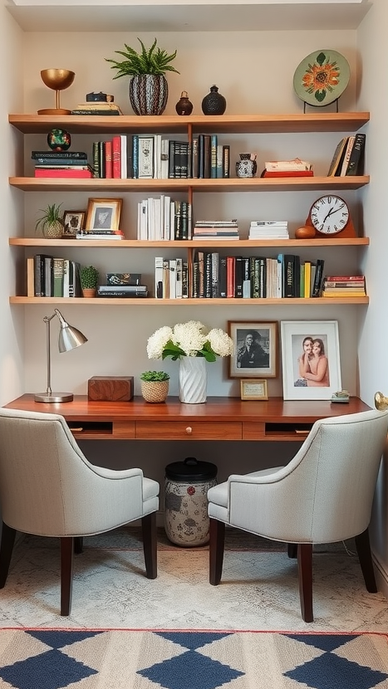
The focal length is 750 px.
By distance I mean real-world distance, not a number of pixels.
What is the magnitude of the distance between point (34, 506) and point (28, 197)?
170 centimetres

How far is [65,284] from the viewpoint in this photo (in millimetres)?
3753

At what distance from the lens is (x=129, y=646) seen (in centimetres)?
271

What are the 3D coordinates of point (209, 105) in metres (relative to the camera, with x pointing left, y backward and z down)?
(-0.08, -3.65, -1.18)

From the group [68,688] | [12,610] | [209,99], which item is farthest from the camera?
[209,99]

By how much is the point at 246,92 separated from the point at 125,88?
633mm

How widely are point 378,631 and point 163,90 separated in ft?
8.56

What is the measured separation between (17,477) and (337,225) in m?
1.93

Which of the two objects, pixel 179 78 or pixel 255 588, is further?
pixel 179 78

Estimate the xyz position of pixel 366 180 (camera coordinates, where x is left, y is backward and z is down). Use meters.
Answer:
(-0.82, -3.54, -0.78)

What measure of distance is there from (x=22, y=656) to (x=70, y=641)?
0.61ft

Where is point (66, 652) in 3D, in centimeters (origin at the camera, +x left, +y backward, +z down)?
(45, -266, 108)

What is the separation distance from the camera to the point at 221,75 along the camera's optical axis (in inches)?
152

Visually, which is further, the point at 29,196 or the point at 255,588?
the point at 29,196

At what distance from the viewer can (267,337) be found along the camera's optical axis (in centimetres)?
391

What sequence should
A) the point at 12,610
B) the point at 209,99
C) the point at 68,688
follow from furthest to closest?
1. the point at 209,99
2. the point at 12,610
3. the point at 68,688

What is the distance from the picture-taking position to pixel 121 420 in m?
3.44

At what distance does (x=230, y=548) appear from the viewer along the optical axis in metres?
3.74

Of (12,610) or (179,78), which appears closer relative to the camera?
(12,610)

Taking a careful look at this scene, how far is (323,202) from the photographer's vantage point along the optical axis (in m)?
3.70

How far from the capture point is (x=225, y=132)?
387 cm

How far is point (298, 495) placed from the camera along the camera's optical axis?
2.93 metres

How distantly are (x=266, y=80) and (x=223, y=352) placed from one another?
4.76 feet
